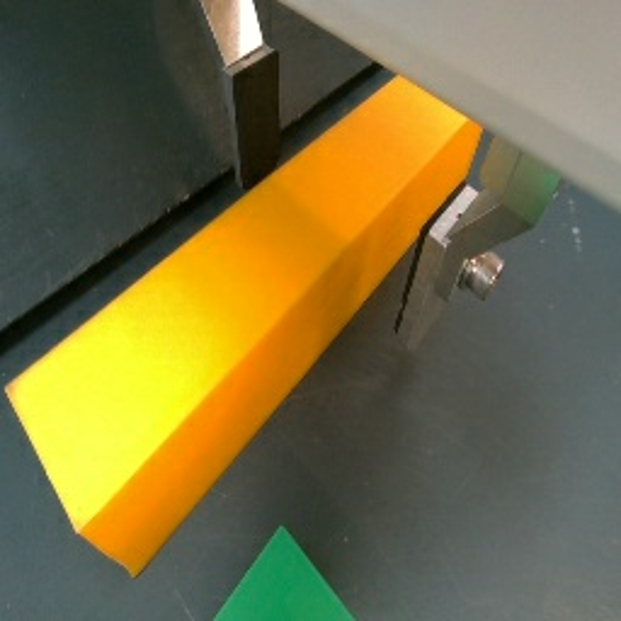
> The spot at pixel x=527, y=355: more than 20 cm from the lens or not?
Nope.
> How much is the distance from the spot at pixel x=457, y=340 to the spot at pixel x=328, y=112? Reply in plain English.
roughly 13.2 cm
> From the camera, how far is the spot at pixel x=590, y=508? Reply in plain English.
I'd estimate 12.0 cm.
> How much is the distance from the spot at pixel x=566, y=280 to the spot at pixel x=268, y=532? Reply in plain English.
About 15.1 cm apart.
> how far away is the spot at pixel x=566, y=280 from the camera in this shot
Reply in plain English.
It's about 16.7 cm away.
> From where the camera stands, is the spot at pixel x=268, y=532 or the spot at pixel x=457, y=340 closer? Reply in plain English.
That would be the spot at pixel x=268, y=532.
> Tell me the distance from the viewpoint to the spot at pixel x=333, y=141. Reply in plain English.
It's 14.6 cm away.
